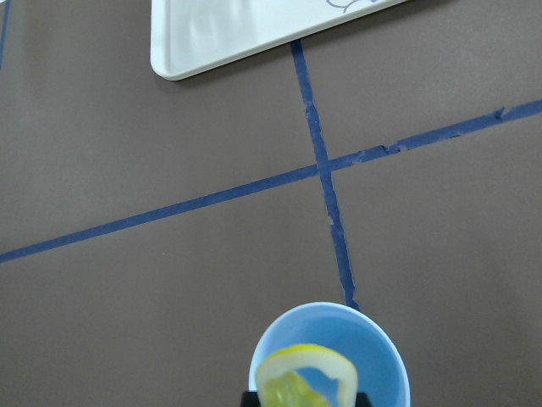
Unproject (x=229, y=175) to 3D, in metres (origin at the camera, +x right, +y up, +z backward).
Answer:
(-0.036, 0.023, -0.339)

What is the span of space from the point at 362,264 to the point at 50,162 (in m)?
0.348

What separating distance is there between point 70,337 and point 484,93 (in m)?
0.393

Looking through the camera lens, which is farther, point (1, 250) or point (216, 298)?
point (1, 250)

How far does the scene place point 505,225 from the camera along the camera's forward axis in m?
0.254

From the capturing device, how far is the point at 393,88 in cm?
31.1

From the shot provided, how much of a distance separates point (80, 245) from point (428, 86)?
337 mm

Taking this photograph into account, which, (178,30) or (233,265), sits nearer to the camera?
(233,265)

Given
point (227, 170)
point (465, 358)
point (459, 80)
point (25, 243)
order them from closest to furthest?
point (465, 358)
point (459, 80)
point (227, 170)
point (25, 243)

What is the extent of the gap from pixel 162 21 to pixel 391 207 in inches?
12.60

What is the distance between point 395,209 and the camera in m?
0.281

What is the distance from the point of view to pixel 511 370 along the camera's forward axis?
23.0 centimetres

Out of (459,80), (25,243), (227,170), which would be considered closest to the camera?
(459,80)

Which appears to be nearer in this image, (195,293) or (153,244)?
(195,293)

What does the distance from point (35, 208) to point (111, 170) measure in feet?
0.323

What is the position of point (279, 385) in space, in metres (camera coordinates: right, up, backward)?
(0.002, -0.064, -0.137)

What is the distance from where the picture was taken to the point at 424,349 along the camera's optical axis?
9.79 inches

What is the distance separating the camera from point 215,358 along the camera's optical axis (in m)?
0.295

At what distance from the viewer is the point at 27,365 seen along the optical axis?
35.3 cm

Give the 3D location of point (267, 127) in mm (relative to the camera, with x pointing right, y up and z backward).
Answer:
(-4, 65, -341)

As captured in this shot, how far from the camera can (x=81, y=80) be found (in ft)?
1.471

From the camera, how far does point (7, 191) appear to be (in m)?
0.434

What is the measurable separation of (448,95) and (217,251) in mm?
216
